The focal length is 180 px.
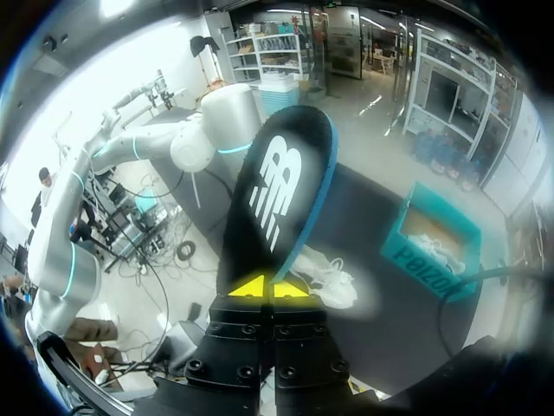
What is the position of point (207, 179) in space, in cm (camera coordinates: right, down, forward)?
(-34.2, -16.1, 92.6)

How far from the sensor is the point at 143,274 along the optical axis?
1466 millimetres

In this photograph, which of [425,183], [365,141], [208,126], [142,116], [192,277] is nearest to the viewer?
[208,126]

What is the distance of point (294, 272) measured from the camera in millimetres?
549

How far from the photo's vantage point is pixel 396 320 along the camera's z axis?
16.45 inches

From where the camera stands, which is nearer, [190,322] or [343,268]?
[343,268]

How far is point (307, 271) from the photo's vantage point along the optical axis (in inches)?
19.91

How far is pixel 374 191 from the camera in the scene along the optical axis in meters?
0.724

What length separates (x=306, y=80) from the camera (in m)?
2.827

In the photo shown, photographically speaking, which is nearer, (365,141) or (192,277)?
(192,277)

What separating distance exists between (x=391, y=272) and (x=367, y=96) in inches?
162.00

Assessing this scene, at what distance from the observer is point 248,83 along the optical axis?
395.3cm

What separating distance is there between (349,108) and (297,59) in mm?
1472

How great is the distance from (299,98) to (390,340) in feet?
12.087

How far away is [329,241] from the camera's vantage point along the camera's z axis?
2.075ft

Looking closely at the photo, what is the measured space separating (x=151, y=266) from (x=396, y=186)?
2665mm

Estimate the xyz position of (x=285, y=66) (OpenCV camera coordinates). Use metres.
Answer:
(0.270, -2.844, 2.797)
